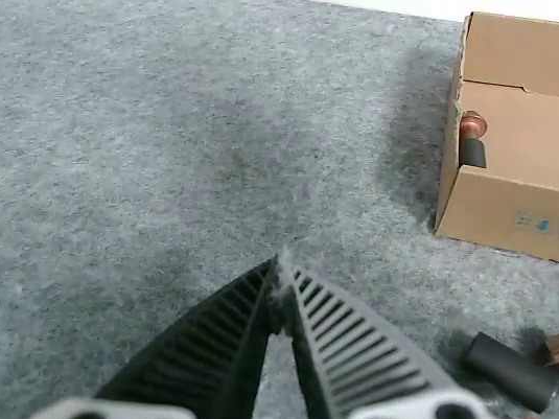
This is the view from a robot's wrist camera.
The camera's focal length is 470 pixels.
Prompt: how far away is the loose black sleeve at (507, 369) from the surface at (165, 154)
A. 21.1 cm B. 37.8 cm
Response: A

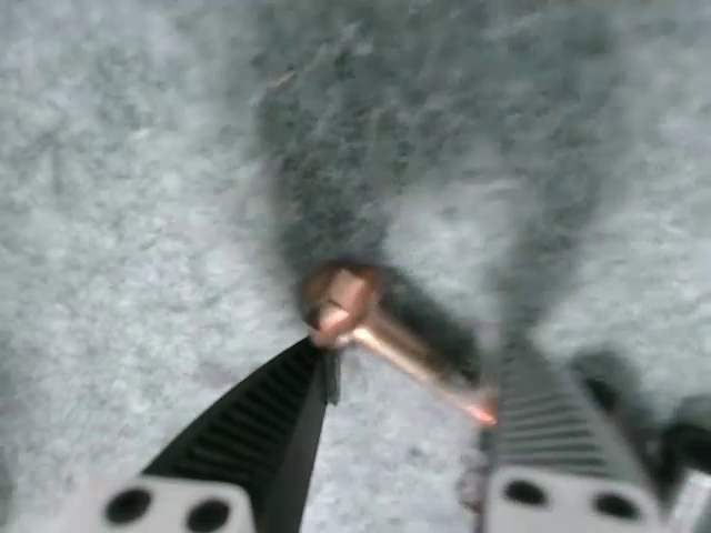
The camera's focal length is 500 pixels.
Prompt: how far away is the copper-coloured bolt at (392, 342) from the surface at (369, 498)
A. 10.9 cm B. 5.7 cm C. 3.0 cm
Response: B

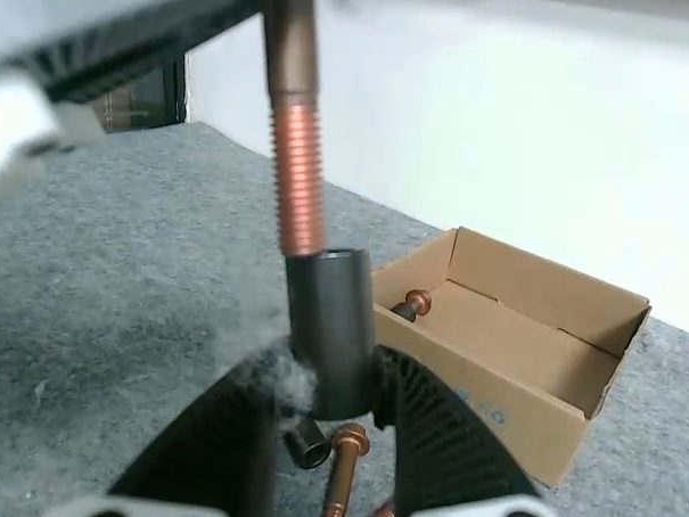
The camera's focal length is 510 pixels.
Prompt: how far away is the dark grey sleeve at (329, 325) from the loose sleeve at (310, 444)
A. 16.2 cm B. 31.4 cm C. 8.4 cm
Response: A

